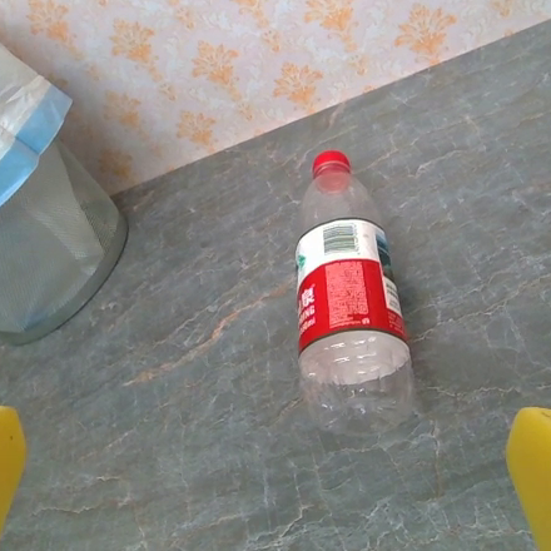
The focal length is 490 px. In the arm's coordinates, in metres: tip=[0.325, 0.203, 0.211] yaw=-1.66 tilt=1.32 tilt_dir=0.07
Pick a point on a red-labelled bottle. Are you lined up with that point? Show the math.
Red-labelled bottle: at (355, 363)
Spot straight below the gripper: below the image
Error right in the image ≈ -0.031 m
Error up in the image ≈ 0.109 m
Image right, in the arm's axes = (cos(yaw), sin(yaw)) = (cos(-1.66), sin(-1.66)) = (-0.089, -0.996)
Image up, in the arm's axes = (-sin(yaw), cos(yaw)) = (0.996, -0.089)
Move = error right * image right + error up * image up = -0.031 * (-0.089, -0.996) + 0.109 * (0.996, -0.089) = (0.111, 0.021) m
Goal = tip + move = (0.325, 0.203) + (0.111, 0.021) = (0.436, 0.224) m
Length of the move = sqrt(0.111^2 + 0.021^2) = 0.113 m
Lined up (within 0.02 m)? 0.113 >= 0.02, so no
